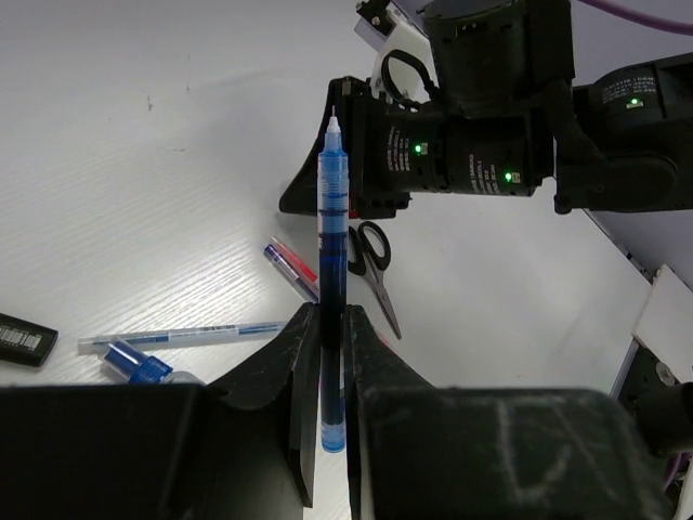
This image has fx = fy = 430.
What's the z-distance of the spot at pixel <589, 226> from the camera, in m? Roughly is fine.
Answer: 0.60 m.
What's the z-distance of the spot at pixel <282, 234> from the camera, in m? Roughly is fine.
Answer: 0.37 m.
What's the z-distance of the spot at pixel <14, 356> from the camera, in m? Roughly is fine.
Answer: 0.24 m.
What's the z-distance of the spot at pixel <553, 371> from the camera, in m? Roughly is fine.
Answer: 0.44 m.
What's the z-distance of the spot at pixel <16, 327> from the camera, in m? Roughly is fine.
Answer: 0.25 m.
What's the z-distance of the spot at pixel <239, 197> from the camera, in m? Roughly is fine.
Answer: 0.37 m.
